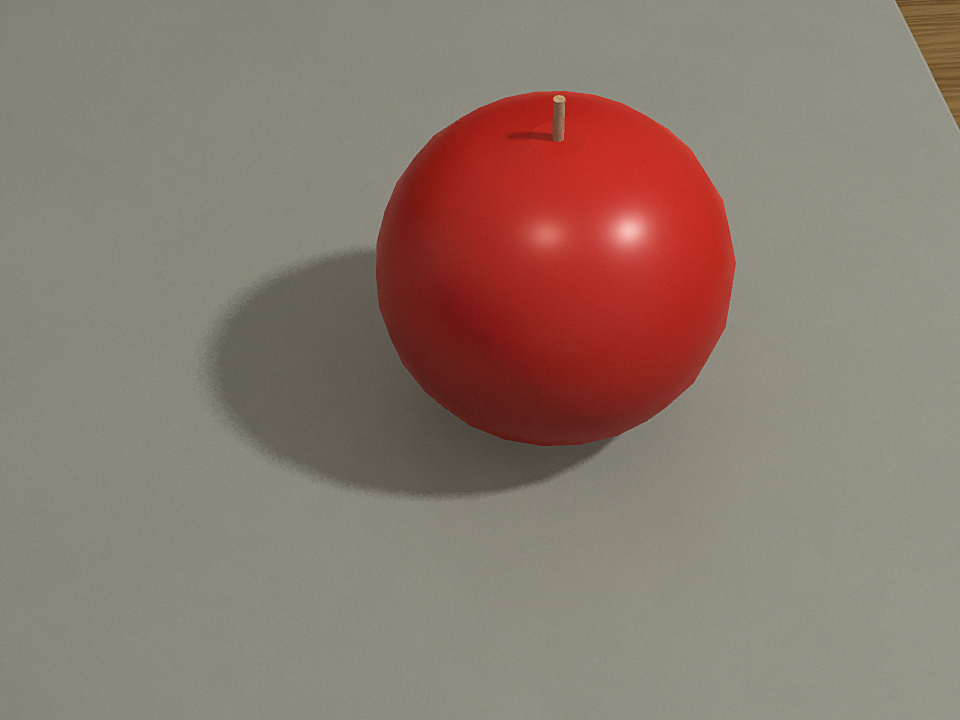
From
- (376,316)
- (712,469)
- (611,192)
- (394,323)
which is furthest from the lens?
(376,316)

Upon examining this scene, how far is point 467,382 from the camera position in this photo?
31.4cm

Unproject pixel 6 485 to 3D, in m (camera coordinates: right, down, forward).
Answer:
(-0.111, 0.029, 0.345)

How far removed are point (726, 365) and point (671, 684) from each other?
0.093 m

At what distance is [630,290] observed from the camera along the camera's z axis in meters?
0.301

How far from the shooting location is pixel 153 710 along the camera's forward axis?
0.998 ft

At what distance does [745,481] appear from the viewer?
1.125 ft

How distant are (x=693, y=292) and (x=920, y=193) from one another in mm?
133

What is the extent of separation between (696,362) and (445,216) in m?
0.064

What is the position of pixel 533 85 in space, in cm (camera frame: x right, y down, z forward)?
(1.6, -8.3, 44.9)

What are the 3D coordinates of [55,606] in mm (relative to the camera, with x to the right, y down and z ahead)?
(-93, 54, 322)

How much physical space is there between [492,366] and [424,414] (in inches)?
2.16

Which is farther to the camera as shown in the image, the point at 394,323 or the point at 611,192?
the point at 394,323

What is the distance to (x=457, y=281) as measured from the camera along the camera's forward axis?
305mm

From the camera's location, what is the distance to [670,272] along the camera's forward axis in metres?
0.305

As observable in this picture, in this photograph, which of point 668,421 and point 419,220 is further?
point 668,421

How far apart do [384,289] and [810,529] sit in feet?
0.361

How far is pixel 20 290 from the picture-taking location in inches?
15.37

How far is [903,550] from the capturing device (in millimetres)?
329

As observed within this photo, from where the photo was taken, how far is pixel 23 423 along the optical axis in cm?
35.9

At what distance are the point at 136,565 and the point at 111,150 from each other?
150 mm

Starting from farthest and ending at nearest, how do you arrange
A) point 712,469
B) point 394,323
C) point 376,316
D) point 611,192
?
1. point 376,316
2. point 712,469
3. point 394,323
4. point 611,192

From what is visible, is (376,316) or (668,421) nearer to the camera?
(668,421)
